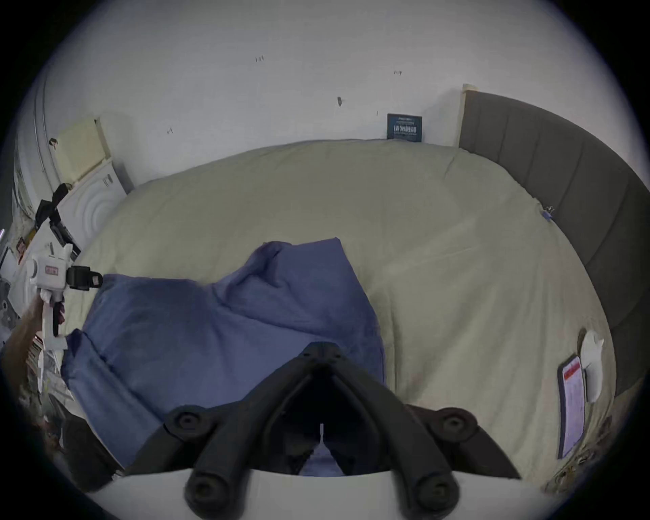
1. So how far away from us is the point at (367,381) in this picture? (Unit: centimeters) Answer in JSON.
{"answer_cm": 6.8}
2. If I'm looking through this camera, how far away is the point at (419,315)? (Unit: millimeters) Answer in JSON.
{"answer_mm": 191}
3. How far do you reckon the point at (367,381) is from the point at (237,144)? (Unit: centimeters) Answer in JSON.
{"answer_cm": 108.9}
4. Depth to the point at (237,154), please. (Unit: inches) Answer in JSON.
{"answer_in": 30.7}
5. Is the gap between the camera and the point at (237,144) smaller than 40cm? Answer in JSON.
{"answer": false}
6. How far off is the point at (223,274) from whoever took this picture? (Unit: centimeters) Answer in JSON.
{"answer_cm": 25.4}
